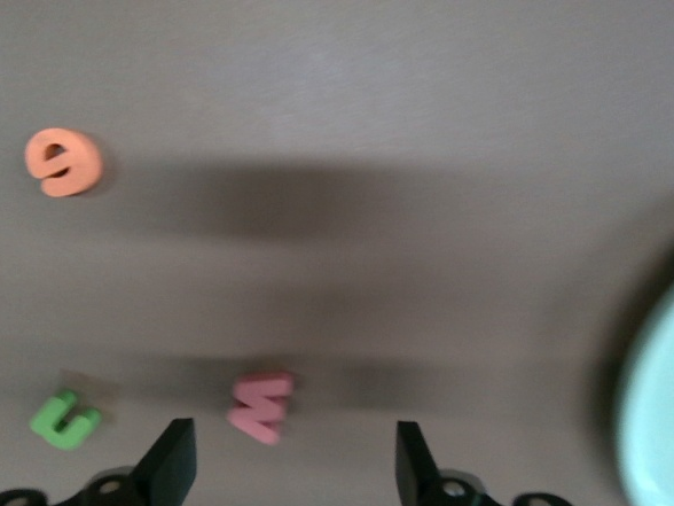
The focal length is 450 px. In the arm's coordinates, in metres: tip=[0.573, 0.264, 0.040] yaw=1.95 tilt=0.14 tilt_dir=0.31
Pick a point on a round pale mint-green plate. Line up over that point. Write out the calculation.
Round pale mint-green plate: pixel (652, 479)
Where the gripper would land: (305, 377)
Gap right in the image ≈ 0.163 m
Gap up in the image ≈ -0.047 m
Image right, in the arm's axes = (cos(yaw), sin(yaw)) = (cos(1.95), sin(1.95)) = (-0.370, 0.929)
Image up, in the arm's axes = (-sin(yaw), cos(yaw)) = (-0.929, -0.370)
Move = gap right × image right + gap up × image up = 0.163 × (-0.370, 0.929) + (-0.047) × (-0.929, -0.370) = (-0.017, 0.169) m
Target = tip + move = (0.573, 0.264) + (-0.017, 0.169) = (0.556, 0.433) m
Length of the move = √((-0.017)² + 0.169²) = 0.170 m
Already lined up (within 0.02 m)? 0.170 ≥ 0.02, so no
